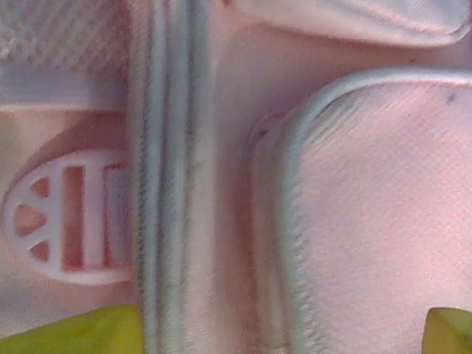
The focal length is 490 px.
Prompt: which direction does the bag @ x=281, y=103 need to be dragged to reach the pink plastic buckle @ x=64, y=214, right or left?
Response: left

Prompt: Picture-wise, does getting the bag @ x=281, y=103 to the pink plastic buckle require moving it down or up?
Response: down

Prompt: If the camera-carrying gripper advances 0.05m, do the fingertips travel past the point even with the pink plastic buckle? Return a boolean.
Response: True

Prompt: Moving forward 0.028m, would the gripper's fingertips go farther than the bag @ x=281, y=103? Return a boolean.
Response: False

